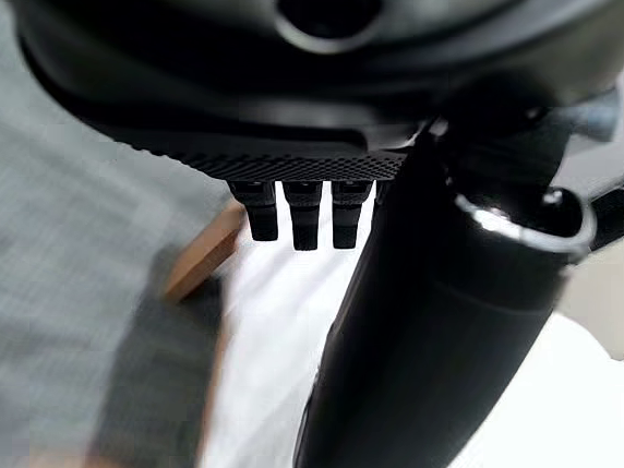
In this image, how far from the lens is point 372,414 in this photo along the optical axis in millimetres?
60

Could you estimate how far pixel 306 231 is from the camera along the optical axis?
7.17 inches

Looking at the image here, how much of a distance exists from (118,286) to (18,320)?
0.598 feet

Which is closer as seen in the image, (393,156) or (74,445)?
(393,156)

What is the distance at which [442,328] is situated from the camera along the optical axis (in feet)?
0.169

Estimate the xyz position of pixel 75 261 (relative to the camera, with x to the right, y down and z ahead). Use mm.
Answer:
(-488, 57, 705)

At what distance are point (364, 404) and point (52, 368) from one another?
724 millimetres

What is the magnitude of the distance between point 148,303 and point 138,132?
81.3cm

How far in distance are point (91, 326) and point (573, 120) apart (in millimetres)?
800

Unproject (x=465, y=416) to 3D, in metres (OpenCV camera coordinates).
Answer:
(0.027, 0.032, 0.057)

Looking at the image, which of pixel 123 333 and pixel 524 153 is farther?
pixel 123 333

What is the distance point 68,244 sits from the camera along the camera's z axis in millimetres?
712

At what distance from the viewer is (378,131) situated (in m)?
0.060

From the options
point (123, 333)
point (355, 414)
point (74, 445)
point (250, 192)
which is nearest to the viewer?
point (355, 414)

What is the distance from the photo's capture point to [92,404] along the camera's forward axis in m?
0.601

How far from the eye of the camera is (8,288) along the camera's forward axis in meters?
0.597

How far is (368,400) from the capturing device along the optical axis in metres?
0.060

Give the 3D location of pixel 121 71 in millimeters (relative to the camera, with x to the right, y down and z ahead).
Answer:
(-28, -24, 50)

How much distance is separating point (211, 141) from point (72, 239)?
818 millimetres

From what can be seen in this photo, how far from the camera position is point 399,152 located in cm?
7.5

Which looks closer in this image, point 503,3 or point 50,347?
point 503,3

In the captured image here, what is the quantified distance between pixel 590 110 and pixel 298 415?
25.6 centimetres

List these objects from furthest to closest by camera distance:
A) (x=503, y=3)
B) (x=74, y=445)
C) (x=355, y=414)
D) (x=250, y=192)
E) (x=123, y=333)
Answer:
(x=123, y=333) > (x=74, y=445) > (x=250, y=192) > (x=355, y=414) > (x=503, y=3)
